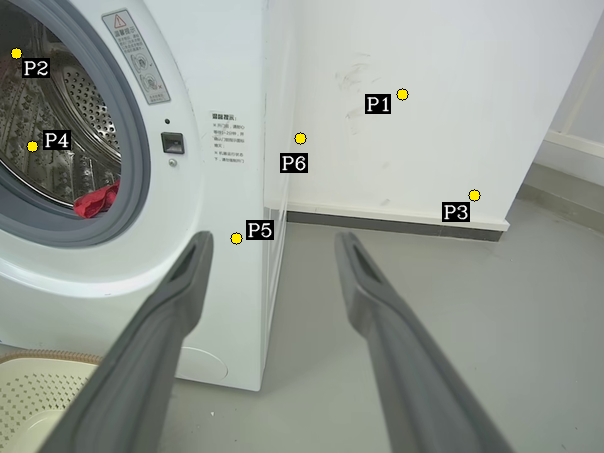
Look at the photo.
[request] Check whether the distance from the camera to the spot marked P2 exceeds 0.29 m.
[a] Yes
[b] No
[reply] a
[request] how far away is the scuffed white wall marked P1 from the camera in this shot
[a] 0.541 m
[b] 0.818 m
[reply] b
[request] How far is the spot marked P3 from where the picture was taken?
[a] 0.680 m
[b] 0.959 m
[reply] b
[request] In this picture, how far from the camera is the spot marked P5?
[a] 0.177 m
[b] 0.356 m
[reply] b
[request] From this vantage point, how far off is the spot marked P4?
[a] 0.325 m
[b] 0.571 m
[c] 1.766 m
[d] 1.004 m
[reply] b
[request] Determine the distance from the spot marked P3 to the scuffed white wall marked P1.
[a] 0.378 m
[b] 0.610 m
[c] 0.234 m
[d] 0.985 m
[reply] a
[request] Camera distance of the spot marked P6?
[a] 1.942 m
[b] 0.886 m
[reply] b
